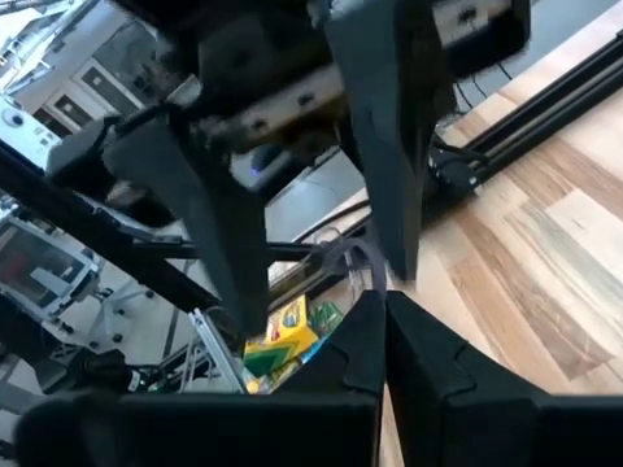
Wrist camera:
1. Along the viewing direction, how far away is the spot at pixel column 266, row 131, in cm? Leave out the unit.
17
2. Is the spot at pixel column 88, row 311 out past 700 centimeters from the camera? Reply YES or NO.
NO.
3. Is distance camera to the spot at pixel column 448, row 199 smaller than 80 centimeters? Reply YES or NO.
YES.
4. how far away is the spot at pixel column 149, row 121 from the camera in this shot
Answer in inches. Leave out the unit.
6
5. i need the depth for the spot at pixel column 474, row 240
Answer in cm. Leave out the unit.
50
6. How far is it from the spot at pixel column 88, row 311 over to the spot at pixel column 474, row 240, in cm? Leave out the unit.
344
